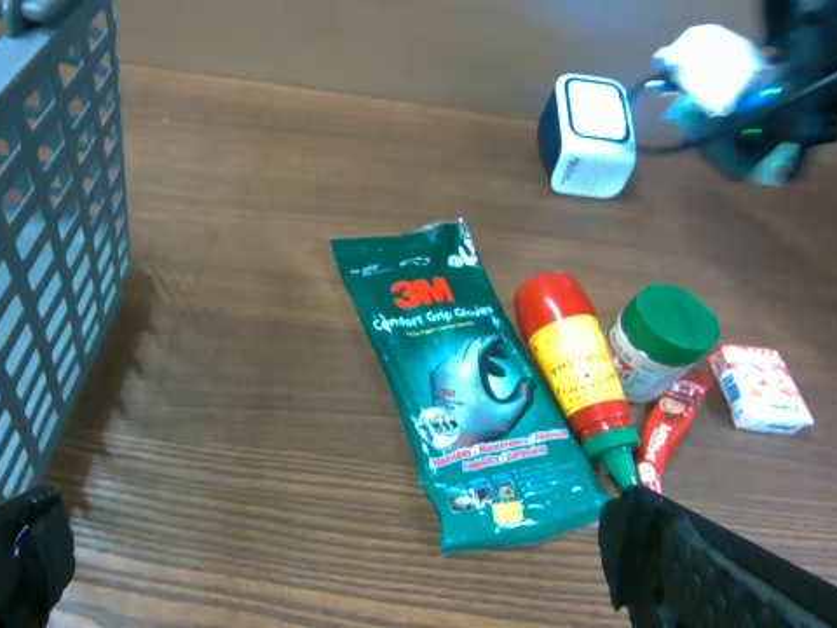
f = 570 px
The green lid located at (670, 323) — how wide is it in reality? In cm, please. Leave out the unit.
6.3

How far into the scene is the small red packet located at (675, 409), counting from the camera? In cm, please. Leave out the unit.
46.2

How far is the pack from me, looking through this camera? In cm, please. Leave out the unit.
39.9

